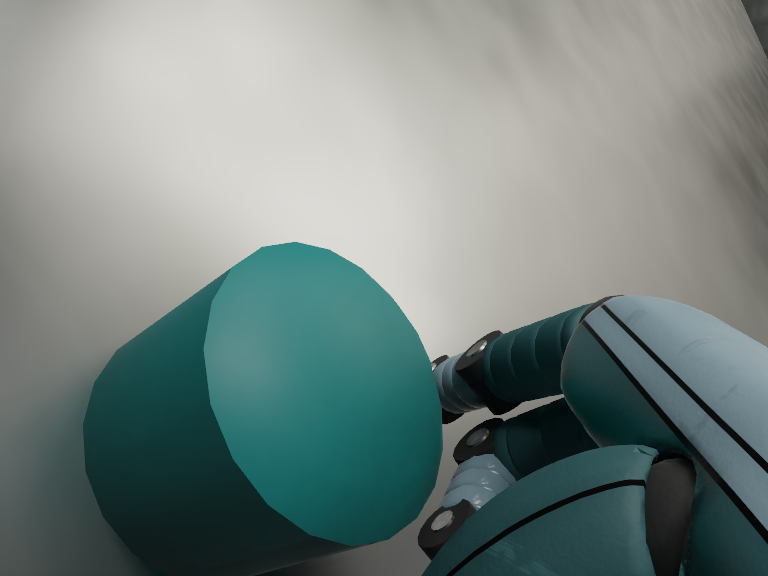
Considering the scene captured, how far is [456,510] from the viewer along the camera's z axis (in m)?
0.13

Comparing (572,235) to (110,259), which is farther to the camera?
(572,235)

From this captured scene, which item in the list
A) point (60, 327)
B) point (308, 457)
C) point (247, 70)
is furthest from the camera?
point (247, 70)

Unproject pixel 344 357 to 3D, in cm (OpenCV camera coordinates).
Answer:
(-0.6, 1.1, 11.4)

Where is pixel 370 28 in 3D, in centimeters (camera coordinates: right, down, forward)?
(-0.5, -9.4, 26.0)

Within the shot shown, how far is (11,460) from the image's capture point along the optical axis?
0.11 metres

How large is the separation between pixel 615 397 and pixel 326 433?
4.1cm

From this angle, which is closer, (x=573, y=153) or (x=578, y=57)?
(x=573, y=153)

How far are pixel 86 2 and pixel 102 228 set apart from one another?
0.06 meters

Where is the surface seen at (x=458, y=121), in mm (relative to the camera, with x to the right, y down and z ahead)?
(29, -65, 281)

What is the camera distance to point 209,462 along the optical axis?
101mm

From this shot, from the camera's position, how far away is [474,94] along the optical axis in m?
0.30

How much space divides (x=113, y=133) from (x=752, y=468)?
0.14m

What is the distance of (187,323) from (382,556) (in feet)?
0.27

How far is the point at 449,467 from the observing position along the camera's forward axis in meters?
0.19

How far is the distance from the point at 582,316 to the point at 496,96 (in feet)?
0.71

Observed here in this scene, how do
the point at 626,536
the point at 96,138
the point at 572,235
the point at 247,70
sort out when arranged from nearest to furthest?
the point at 626,536 → the point at 96,138 → the point at 247,70 → the point at 572,235

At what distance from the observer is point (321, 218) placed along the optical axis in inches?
7.69

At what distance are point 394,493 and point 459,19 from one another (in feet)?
0.87

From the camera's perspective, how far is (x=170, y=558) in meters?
0.12

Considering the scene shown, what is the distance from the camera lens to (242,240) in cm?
17.0

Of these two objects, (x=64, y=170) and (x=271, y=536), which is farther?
(x=64, y=170)

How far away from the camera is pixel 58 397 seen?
123 millimetres
